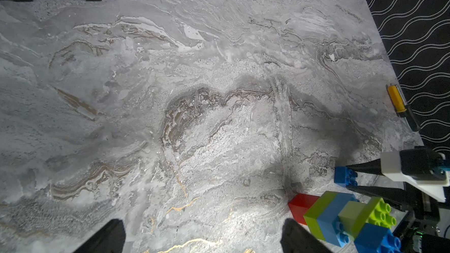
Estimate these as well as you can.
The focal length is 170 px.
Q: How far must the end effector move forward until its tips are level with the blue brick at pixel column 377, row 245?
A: 39 millimetres
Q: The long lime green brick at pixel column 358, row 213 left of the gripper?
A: nope
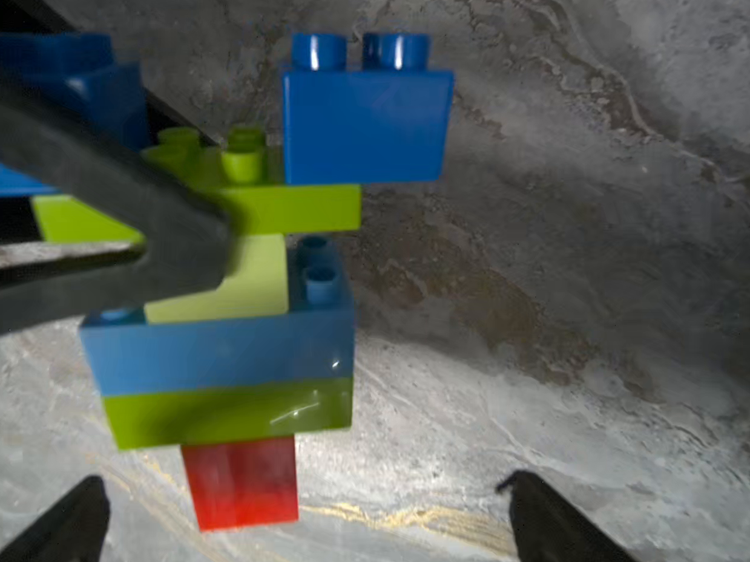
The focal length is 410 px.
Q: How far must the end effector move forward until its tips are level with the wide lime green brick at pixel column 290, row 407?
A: 19 millimetres
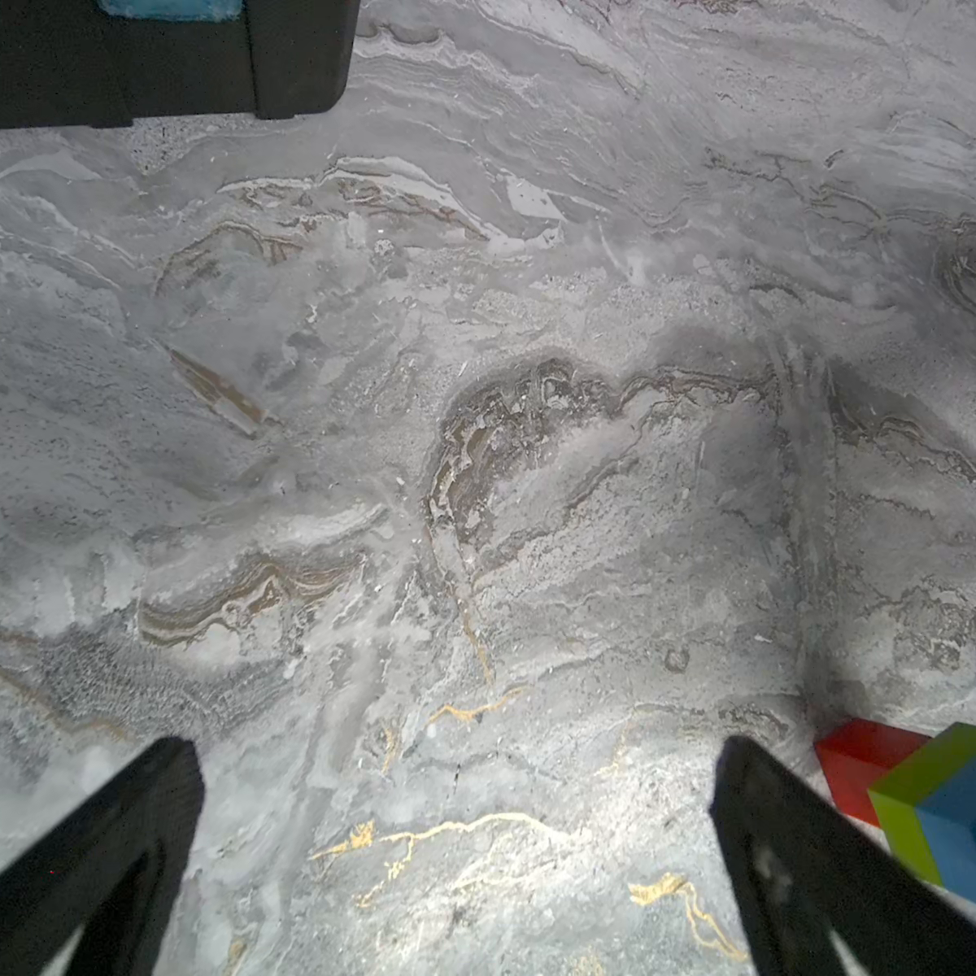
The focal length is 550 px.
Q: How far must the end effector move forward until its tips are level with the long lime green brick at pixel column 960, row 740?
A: 101 millimetres
